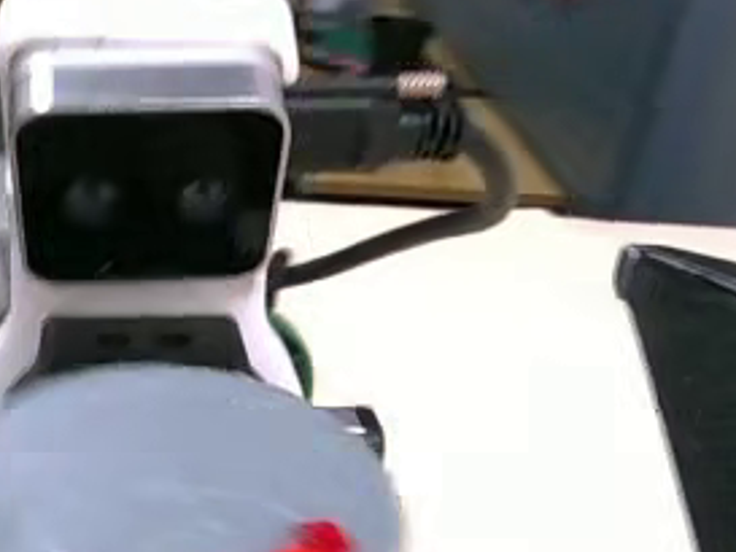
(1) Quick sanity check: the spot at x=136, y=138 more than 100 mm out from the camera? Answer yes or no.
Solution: Yes.
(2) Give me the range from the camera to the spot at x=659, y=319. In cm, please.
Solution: Close to 10.2 cm.
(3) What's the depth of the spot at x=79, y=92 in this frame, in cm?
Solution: Roughly 15.4 cm from the viewpoint.
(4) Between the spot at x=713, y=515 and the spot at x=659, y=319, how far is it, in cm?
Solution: Around 1.8 cm, point to point.
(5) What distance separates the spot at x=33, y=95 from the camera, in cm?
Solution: Roughly 15.2 cm.
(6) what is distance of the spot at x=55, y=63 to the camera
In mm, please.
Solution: It's roughly 158 mm from the lens.
